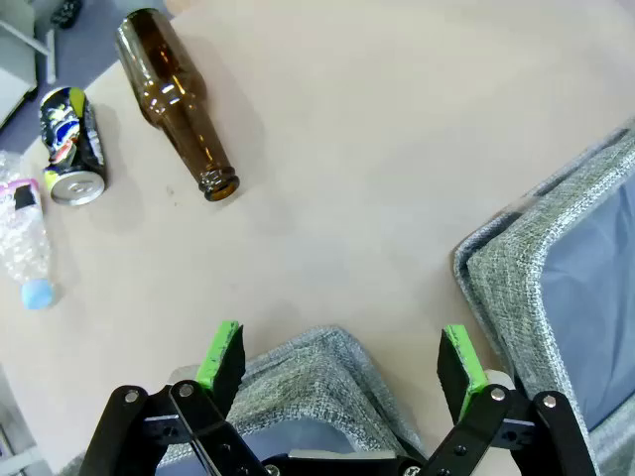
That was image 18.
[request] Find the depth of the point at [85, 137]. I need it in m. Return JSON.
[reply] {"answer_m": 0.262}
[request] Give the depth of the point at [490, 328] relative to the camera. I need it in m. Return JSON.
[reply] {"answer_m": 0.214}
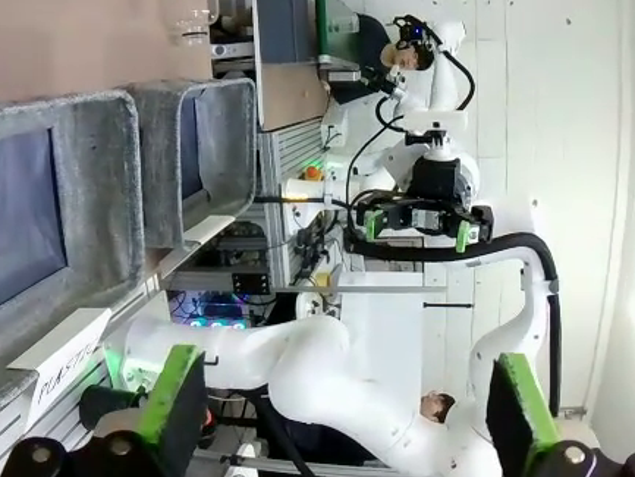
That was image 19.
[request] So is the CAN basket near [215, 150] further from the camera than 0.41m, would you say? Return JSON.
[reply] {"answer": true}
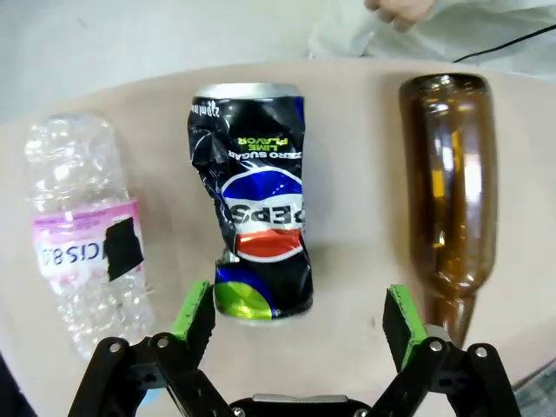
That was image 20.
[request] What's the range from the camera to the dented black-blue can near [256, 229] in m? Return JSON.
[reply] {"answer_m": 0.137}
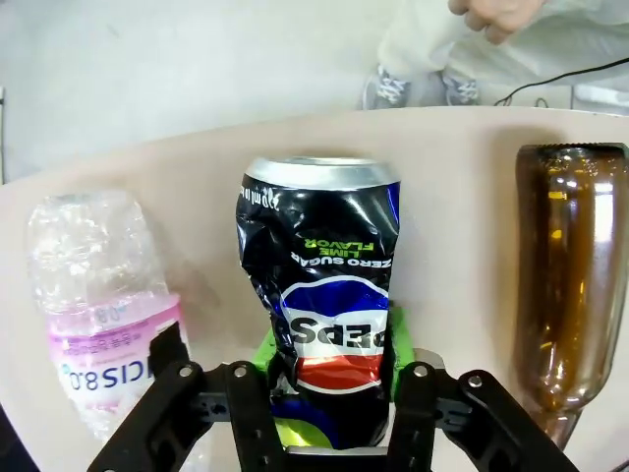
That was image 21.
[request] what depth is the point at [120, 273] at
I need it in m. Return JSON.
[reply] {"answer_m": 0.124}
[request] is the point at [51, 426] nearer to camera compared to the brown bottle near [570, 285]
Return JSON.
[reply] {"answer": false}
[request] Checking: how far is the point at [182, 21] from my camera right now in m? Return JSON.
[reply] {"answer_m": 0.819}
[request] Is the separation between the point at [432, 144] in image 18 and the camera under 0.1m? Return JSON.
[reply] {"answer": false}
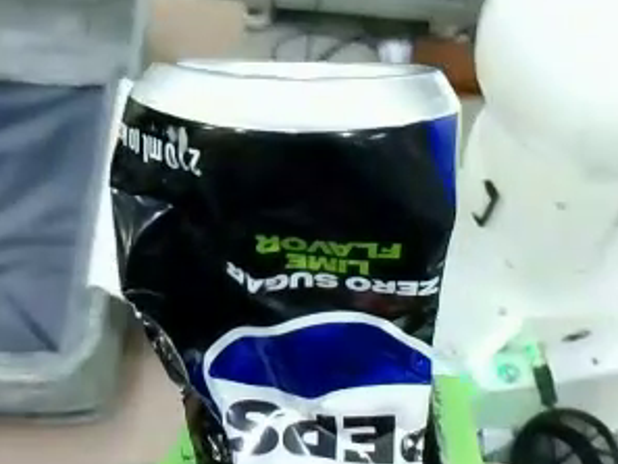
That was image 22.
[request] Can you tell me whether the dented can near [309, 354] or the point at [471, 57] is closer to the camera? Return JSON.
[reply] {"answer": "dented can near [309, 354]"}
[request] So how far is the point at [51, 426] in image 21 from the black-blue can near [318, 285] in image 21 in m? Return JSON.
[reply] {"answer_m": 0.225}
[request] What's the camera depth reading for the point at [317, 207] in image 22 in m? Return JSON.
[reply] {"answer_m": 0.099}
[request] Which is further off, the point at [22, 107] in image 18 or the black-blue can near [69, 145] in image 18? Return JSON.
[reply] {"answer": "point at [22, 107] in image 18"}
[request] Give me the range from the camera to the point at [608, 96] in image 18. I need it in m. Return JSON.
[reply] {"answer_m": 0.219}
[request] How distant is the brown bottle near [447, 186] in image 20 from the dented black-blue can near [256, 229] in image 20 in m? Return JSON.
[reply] {"answer_m": 0.094}
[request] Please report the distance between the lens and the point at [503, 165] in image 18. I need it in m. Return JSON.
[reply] {"answer_m": 0.231}
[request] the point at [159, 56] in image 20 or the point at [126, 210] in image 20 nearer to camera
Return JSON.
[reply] {"answer": "point at [126, 210] in image 20"}
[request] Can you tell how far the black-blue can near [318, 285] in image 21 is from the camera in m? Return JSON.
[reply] {"answer_m": 0.107}
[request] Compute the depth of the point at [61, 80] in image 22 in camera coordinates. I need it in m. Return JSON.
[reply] {"answer_m": 0.510}
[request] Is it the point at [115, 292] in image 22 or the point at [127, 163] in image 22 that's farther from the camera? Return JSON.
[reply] {"answer": "point at [115, 292] in image 22"}
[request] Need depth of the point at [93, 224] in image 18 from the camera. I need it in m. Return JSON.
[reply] {"answer_m": 0.278}
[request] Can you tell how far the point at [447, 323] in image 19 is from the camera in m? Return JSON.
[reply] {"answer_m": 3.564}
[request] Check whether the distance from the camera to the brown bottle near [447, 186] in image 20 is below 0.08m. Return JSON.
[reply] {"answer": false}
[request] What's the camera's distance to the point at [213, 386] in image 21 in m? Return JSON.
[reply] {"answer_m": 0.103}
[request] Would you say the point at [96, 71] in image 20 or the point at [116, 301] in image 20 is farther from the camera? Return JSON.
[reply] {"answer": "point at [96, 71] in image 20"}
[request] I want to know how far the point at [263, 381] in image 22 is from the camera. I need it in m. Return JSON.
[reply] {"answer_m": 0.110}
